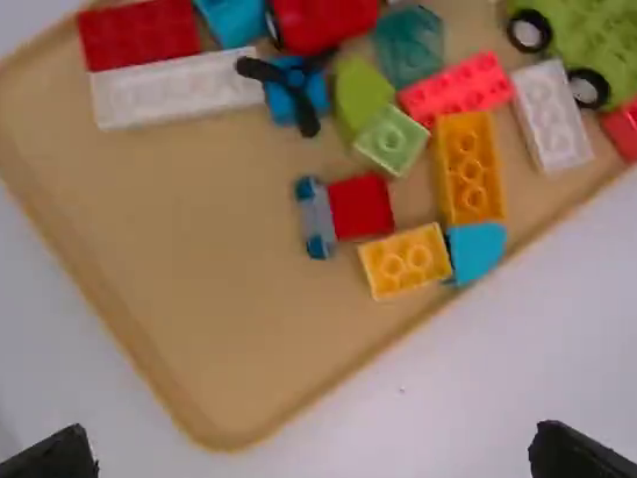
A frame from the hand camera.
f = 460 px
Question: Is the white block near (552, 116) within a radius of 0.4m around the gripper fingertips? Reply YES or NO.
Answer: YES

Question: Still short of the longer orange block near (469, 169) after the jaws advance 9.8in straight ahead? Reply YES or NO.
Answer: NO

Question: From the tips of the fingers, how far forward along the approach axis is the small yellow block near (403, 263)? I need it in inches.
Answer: 6.6in

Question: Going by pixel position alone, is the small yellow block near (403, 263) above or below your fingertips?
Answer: Above

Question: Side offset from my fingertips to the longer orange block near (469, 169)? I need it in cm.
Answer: Right 9.1cm

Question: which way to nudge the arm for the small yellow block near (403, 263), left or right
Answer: Right

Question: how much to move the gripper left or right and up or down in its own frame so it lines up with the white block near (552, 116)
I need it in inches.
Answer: Right 5.8in, then up 1.7in

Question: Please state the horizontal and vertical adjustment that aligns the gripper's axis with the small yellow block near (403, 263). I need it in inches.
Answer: Right 2.0in, then down 1.2in

